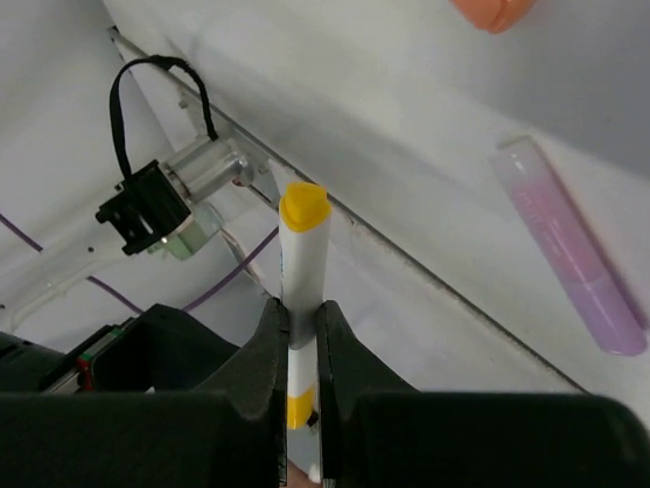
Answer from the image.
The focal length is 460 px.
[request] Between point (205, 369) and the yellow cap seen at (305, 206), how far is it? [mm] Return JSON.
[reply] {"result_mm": 165}
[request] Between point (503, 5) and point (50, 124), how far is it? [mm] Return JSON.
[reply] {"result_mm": 814}
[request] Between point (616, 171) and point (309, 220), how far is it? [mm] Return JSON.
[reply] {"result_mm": 139}
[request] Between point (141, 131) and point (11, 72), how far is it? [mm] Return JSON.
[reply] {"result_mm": 240}
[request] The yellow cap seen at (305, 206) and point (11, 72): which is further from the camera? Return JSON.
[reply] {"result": "point (11, 72)"}
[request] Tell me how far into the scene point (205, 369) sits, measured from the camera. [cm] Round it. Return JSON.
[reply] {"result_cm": 25}
